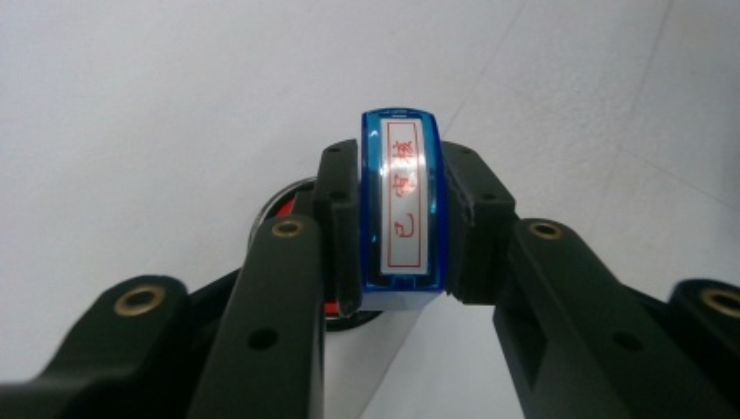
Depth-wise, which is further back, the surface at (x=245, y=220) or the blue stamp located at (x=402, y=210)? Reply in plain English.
It's the surface at (x=245, y=220).
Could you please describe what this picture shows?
A black two-jawed gripper holds a small blue object with a labelled top above a pale surface, with a round red and dark item partly hidden beneath it.
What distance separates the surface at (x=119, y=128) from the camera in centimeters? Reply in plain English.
Roughly 18.5 cm.
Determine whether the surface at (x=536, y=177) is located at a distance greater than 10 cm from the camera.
Yes
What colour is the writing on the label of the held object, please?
Red.
